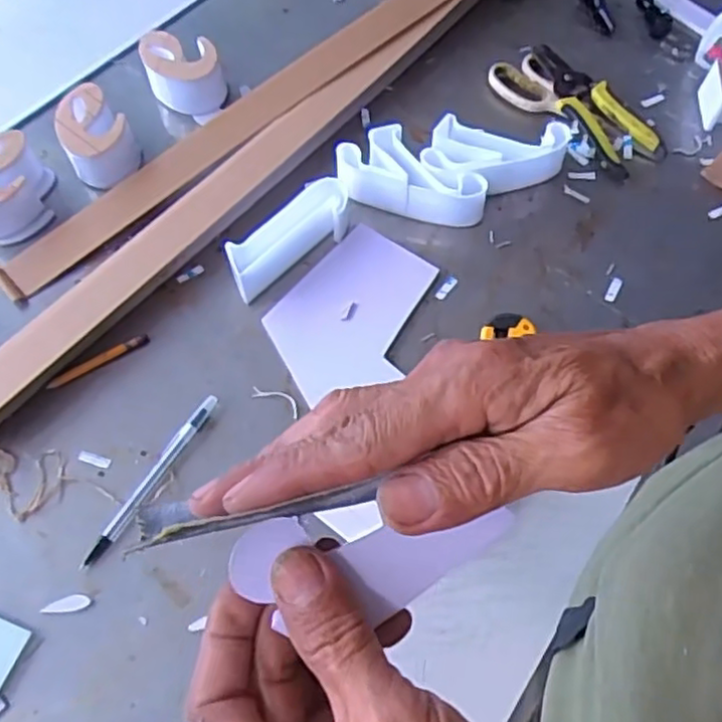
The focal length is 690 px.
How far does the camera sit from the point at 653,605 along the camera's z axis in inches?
11.78

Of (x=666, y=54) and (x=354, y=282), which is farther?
(x=666, y=54)

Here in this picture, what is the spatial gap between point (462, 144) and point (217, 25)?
0.996ft

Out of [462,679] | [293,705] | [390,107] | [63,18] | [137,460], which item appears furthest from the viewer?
[63,18]

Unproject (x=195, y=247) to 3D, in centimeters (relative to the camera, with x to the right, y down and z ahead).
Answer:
(-14.8, -10.1, 61.4)

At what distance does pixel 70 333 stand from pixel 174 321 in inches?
3.27

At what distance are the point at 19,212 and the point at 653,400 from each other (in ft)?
1.935

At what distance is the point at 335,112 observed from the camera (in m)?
0.678

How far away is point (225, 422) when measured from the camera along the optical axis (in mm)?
539

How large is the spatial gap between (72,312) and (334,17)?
0.457 metres

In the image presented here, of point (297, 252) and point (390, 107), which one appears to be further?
point (390, 107)

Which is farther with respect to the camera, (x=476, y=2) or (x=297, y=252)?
(x=476, y=2)

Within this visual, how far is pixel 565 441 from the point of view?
207mm

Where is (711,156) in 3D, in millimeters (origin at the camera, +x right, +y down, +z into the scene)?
(344, -201, 674)

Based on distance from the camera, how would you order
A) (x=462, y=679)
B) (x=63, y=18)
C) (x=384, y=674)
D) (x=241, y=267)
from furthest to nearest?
1. (x=63, y=18)
2. (x=241, y=267)
3. (x=462, y=679)
4. (x=384, y=674)

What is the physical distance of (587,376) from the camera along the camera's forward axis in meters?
0.214

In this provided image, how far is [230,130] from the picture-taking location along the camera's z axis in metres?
0.659

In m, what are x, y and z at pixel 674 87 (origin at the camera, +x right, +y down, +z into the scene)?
(0.328, -0.286, 0.718)

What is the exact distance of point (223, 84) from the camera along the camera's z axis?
0.707 metres

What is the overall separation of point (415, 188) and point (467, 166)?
0.052 meters

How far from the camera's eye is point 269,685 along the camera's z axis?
0.228m

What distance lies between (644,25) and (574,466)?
28.84 inches

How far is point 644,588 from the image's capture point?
313mm
